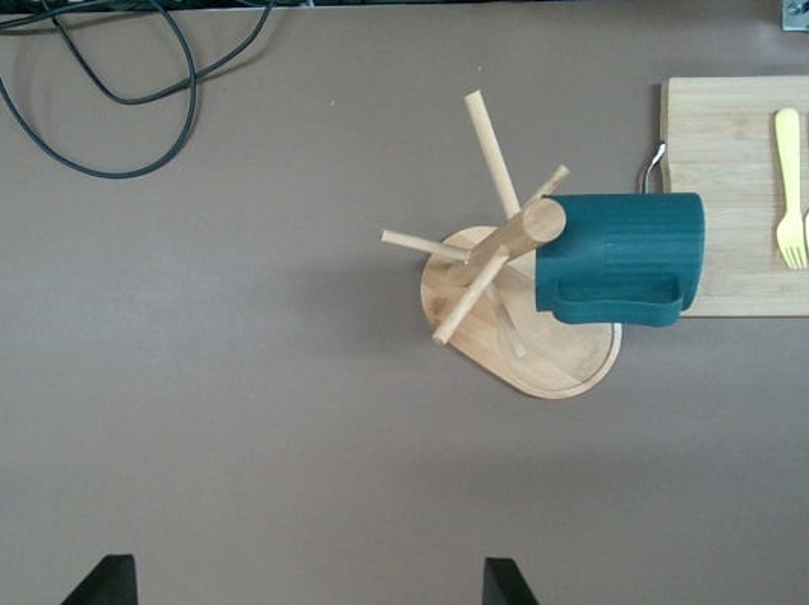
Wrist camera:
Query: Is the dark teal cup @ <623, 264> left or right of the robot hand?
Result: right
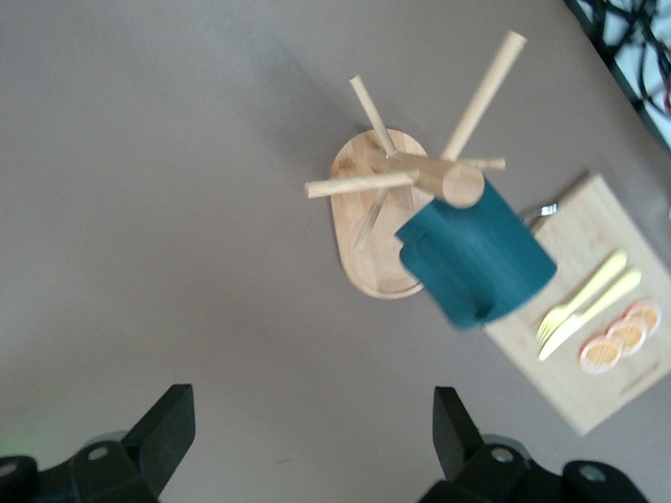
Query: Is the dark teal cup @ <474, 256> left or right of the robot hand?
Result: right
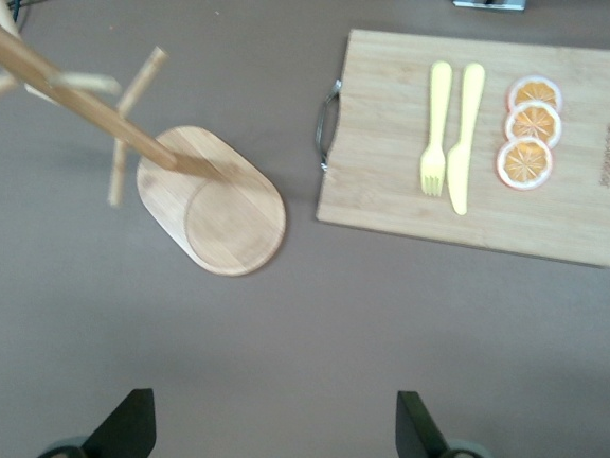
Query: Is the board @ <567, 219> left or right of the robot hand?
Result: right
